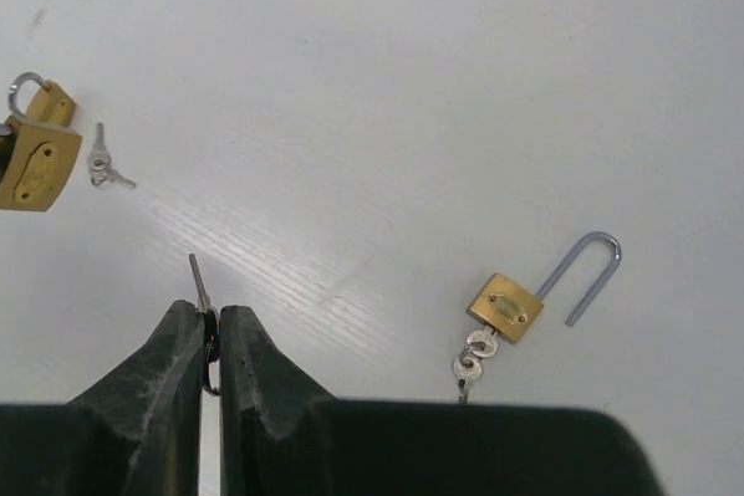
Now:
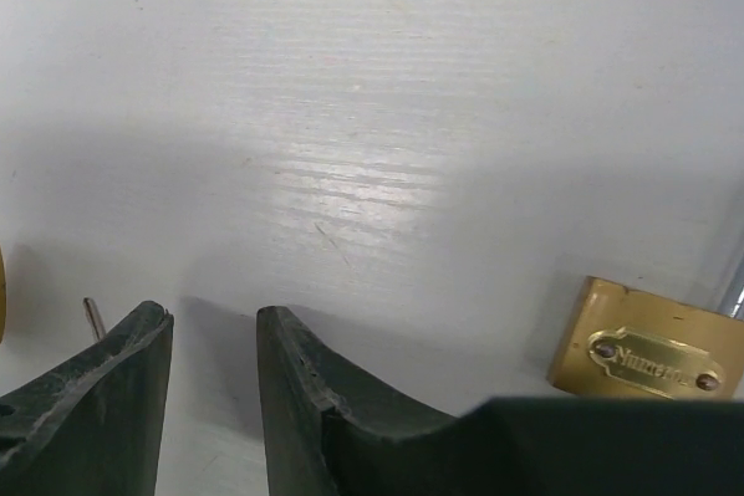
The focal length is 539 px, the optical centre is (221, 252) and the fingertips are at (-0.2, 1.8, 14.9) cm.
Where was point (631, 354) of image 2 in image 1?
[501, 302]
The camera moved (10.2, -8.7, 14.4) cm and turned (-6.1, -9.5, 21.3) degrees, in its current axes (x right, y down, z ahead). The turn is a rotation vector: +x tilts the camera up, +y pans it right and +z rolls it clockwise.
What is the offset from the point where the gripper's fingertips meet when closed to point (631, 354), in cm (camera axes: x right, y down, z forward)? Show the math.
In image 1: (501, 302)
Lens distortion: small
Corrected for the turn = (501, 302) rotated by (6.1, 9.5, -21.3) degrees = (615, 113)
Disparity in y = 113 - 354 = -241 px
Pixels from centre = 113 - 252 = -139 px
Depth = (focal length × move down - pixels from centre × move ahead) / disparity = (539 × (-8.7) - (-139) × 14.4) / (-241) = (-4689.3 - (-2001.6)) / (-241) = -2687.7 / (-241) = 11.2 cm
Right of the camera ≈ 8.7 cm
Down from the camera ≈ 2.2 cm
From the fingertips = (right, down, depth) - fingertips = (8.7, 2.2, 11.2) - (-0.2, 1.8, 14.9) = (8.9, 0.4, -3.7) cm
Is that point where the fingertips would close? no
